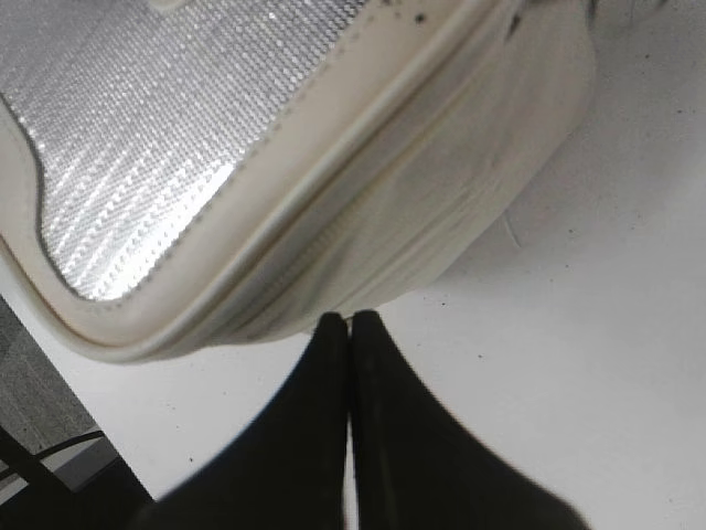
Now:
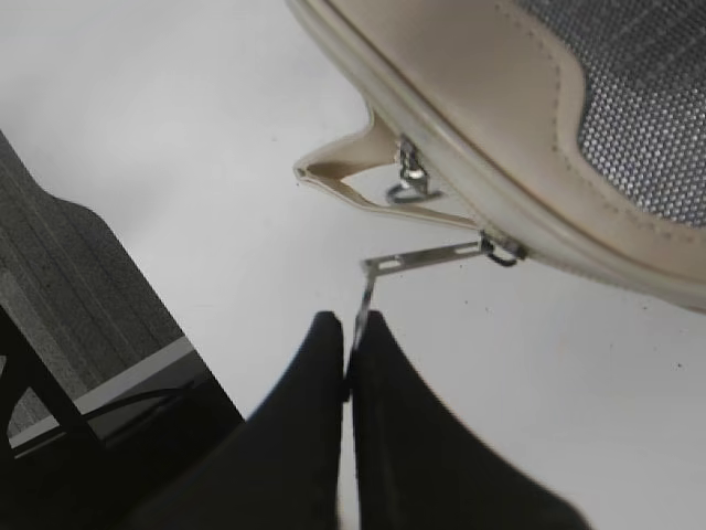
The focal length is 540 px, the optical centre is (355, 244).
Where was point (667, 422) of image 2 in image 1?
[471, 413]
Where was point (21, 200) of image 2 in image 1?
hidden
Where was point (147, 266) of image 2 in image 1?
[29, 327]
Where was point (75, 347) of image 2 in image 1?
hidden
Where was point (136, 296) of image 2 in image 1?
hidden
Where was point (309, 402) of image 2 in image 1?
on the gripper
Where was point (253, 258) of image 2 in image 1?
hidden
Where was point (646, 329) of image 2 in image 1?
[440, 324]
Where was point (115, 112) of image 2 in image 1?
out of view
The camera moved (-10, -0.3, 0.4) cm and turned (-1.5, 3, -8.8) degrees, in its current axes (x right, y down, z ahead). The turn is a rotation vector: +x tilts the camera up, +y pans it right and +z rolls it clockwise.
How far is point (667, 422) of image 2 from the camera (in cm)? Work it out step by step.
Match in image 1: (471, 413)
Lens distortion: small
With the camera's turn undone = (471, 413) rotated by (1.5, -3, 8.8) degrees = (415, 410)
Parallax in x = 415 - 667 = -252 px
Pixels from centre = 415 - 355 = 60 px
Depth = (focal length · move right - pixels from centre · move ahead) / parallax = (540 · (-10) - 60 · 0.4) / (-252) = (-5400 - 24) / (-252) = -5424 / (-252) = 21.5 cm
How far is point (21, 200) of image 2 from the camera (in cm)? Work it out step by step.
Match in image 1: hidden, so can't triangulate
Estimated depth ≈ 143.7 cm
